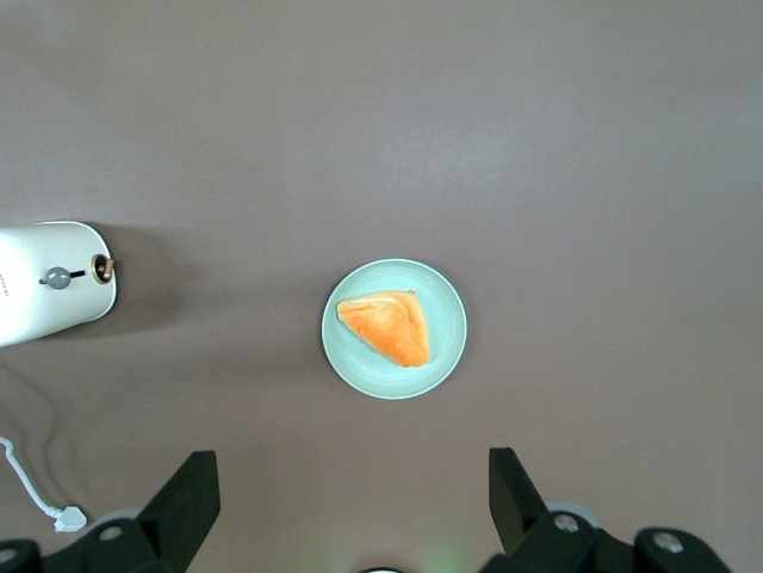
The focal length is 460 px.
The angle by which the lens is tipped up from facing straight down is 9°.
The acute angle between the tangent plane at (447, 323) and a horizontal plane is 6°.
